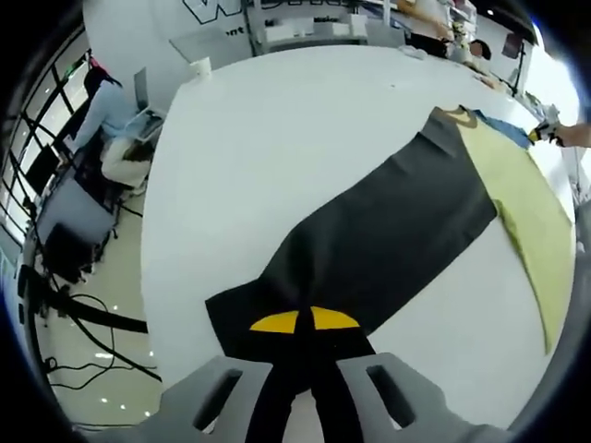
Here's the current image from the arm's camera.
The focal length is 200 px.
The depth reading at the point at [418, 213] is 15.1 cm.
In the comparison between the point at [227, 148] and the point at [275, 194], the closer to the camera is the point at [275, 194].
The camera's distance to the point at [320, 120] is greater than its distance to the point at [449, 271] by 11.7 cm.
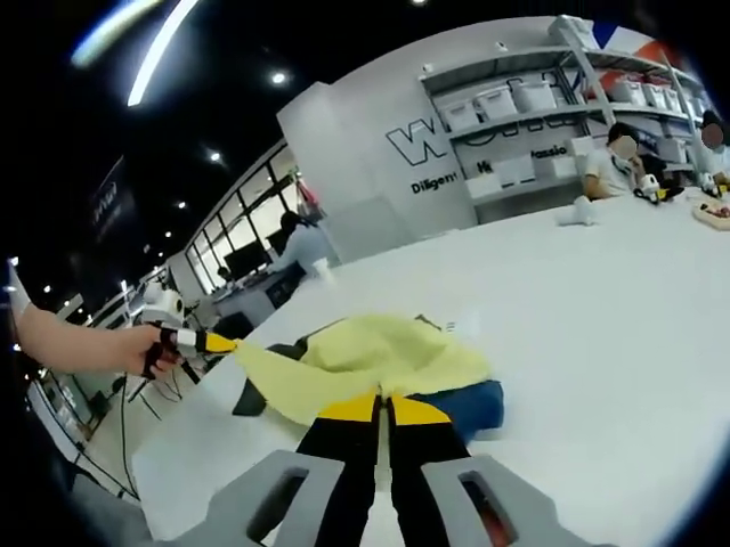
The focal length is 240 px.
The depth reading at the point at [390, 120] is 208.6 cm.
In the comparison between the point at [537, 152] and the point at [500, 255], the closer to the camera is the point at [500, 255].
